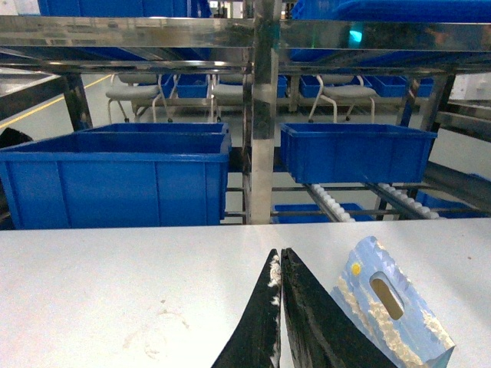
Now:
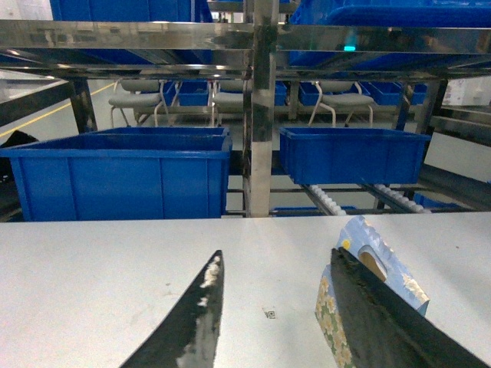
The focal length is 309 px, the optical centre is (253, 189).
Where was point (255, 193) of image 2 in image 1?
[256, 199]
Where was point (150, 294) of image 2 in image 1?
[144, 312]
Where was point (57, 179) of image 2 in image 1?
[47, 184]
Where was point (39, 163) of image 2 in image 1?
[27, 167]
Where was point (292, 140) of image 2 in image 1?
[294, 138]
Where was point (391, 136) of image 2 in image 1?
[396, 134]
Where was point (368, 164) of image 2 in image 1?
[372, 162]
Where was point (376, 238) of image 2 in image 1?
[390, 265]
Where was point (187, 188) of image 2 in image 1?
[184, 192]
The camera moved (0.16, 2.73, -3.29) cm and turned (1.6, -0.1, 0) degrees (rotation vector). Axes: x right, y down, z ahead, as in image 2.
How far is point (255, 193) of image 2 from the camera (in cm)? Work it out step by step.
Same point in image 1: (256, 199)
Lens distortion: small
With the camera's turn undone = (256, 199) rotated by (-1.6, 0.1, 0) degrees = (257, 208)
Shift in y = 208 - 193 = 15 px
Pixels from centre = 208 - 189 = 19 px
Depth = (focal length × move down - pixels from centre × move ahead) / shift = (309 × 2.73 - 19 × (-3.29)) / 15 = (843.57 - (-62.51)) / 15 = 906.08 / 15 = 60.4 cm
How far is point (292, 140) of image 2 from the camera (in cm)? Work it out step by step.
Same point in image 1: (294, 138)
Lens distortion: small
With the camera's turn undone = (294, 138) rotated by (-1.6, 0.1, 0) degrees = (294, 147)
Shift in y = 147 - 140 = 7 px, too small to triangulate
Depth by eye ≈ 102.9 cm
